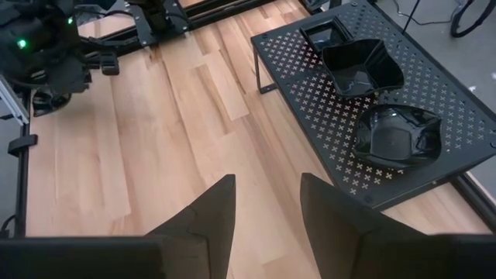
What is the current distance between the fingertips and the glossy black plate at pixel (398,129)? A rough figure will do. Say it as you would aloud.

twenty-six centimetres

